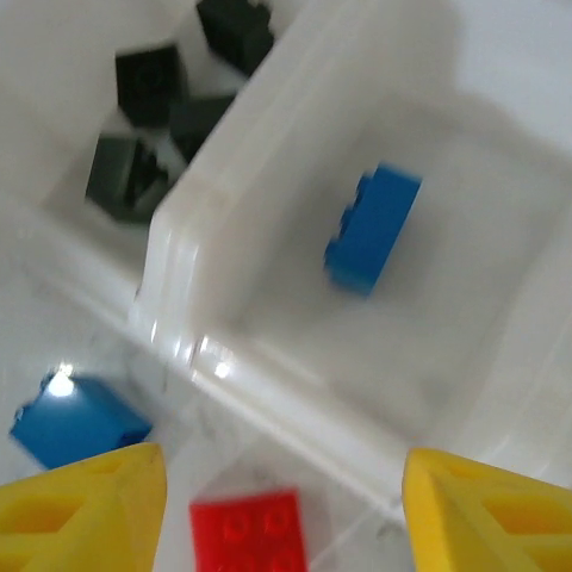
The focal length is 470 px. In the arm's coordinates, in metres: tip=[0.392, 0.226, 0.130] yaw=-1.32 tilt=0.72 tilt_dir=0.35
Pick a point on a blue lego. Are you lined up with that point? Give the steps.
Blue lego: at (373, 221)
Spot straight below the gripper: (306, 450)
Gap right in the image ≈ 0.028 m
Gap up in the image ≈ 0.088 m
Image right, in the arm's axes = (cos(yaw), sin(yaw)) = (cos(-1.32), sin(-1.32)) = (0.248, -0.969)
Image up, in the arm's axes = (-sin(yaw), cos(yaw)) = (0.969, 0.248)
Move = gap right × image right + gap up × image up = 0.028 × (0.248, -0.969) + 0.088 × (0.969, 0.248) = (0.092, -0.005) m
New position = tip + move = (0.392, 0.226) + (0.092, -0.005) = (0.484, 0.221) m
Distance to move = √(0.092² + (-0.005)²) = 0.092 m
Lined up (within 0.02 m)? 0.092 ≥ 0.02, so no
